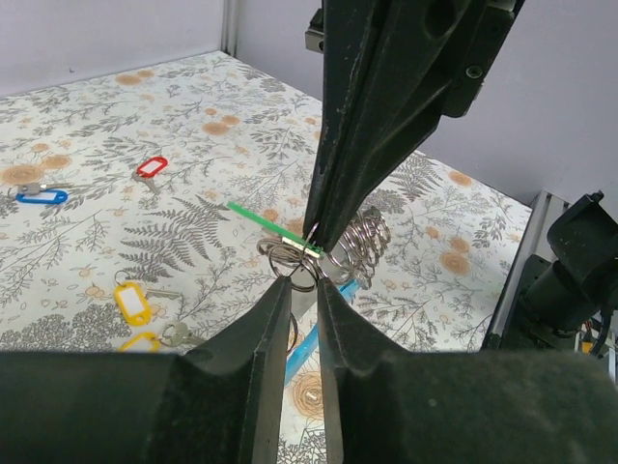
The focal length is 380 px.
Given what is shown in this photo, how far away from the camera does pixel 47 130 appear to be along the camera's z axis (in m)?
0.500

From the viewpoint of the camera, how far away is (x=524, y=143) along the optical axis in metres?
0.642

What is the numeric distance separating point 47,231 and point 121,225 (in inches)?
2.70

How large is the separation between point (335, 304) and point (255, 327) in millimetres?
28

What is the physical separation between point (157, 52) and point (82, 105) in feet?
0.807

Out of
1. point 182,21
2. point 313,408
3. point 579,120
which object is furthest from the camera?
point 182,21

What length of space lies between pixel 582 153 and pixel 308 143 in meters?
0.447

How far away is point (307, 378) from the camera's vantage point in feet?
1.073

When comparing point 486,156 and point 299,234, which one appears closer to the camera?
point 299,234

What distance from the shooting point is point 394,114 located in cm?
11.3

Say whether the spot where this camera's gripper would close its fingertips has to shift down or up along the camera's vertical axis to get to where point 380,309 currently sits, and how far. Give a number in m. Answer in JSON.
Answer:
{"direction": "down", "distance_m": 0.059}

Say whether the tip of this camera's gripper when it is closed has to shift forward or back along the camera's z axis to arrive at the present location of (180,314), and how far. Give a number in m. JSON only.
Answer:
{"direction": "forward", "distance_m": 0.197}

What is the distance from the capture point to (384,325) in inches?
15.17

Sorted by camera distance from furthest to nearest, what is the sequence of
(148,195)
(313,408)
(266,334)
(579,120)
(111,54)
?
(111,54) → (579,120) → (148,195) → (313,408) → (266,334)

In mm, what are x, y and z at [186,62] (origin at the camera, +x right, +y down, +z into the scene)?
(-249, -349, 746)

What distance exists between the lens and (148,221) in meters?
0.420

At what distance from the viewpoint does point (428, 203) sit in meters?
0.562

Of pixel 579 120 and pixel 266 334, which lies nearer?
pixel 266 334

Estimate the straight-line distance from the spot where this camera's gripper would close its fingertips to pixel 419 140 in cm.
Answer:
7.6

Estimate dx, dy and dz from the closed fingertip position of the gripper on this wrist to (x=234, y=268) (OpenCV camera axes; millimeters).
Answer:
(-78, 14, 249)

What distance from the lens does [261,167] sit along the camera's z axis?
540 millimetres

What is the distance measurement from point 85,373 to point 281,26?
0.878 meters

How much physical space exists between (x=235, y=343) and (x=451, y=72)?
0.396 ft

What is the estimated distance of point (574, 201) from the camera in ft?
2.130

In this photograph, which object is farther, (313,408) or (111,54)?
(111,54)

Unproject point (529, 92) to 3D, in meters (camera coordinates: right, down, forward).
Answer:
(0.353, -0.234, 0.601)

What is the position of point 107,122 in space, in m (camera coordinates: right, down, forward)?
(-0.296, -0.167, 0.542)
